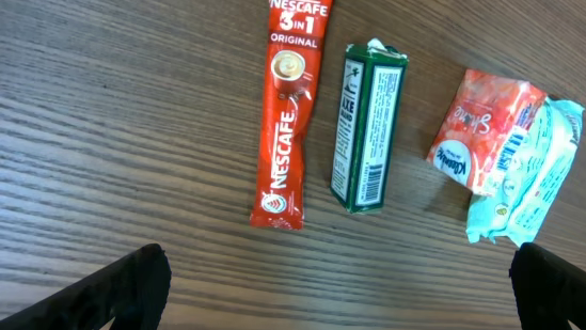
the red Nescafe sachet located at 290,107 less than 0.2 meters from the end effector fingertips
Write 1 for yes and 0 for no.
1
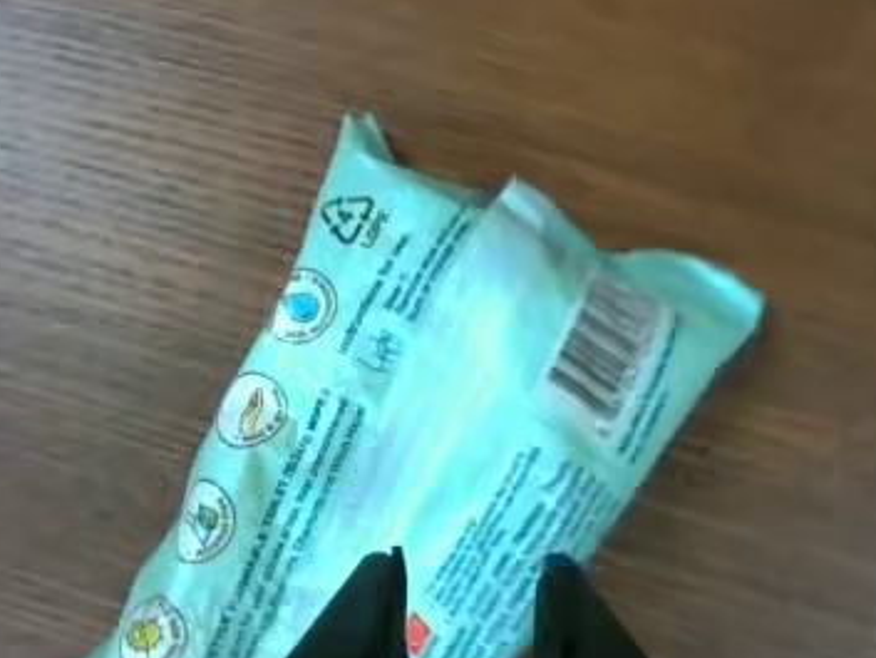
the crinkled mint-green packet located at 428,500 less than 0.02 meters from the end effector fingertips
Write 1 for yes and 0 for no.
0
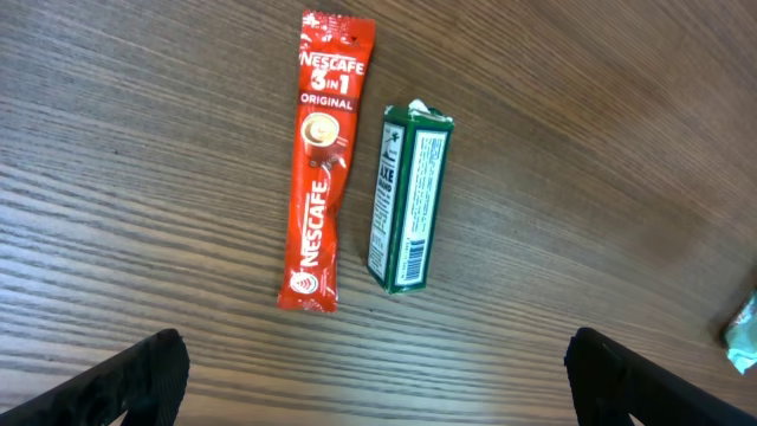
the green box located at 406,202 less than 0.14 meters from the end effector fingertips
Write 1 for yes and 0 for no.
1
